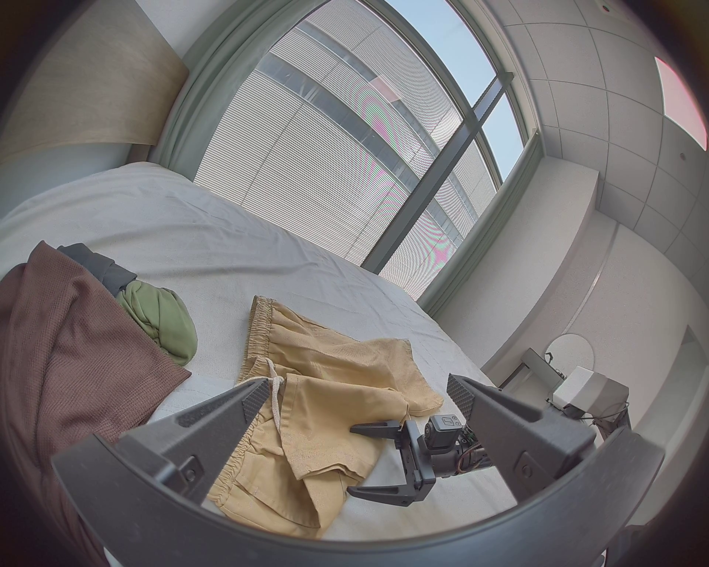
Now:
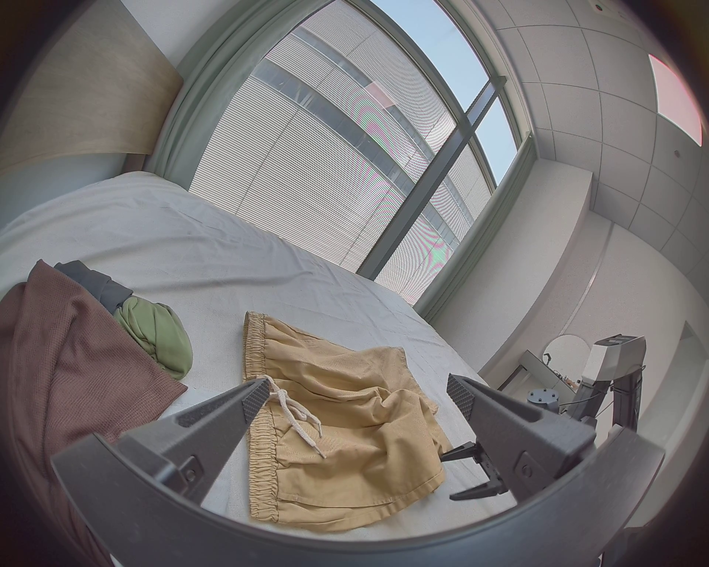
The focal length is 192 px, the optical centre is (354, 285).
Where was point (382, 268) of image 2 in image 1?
[386, 263]
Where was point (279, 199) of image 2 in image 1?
[284, 192]
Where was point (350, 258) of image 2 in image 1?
[353, 253]
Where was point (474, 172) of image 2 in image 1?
[479, 169]
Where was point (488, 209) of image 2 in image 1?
[493, 206]
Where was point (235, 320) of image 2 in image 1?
[241, 307]
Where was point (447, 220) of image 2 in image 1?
[451, 216]
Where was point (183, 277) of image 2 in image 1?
[188, 264]
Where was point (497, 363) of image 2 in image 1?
[500, 360]
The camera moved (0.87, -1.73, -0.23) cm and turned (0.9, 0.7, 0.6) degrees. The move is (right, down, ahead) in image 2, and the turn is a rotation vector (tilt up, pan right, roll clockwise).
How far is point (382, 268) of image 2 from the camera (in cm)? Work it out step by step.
In image 1: (386, 263)
Lens distortion: small
Corrected for the turn = (386, 263) rotated by (-0.9, -0.7, -0.6) degrees = (383, 266)
Parallax in y = 266 - 268 = -2 px, too small to triangulate
Estimated depth ≈ 154.6 cm
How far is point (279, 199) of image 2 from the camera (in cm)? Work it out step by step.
In image 1: (284, 192)
Lens distortion: too large to triangulate
Estimated depth ≈ 101.5 cm
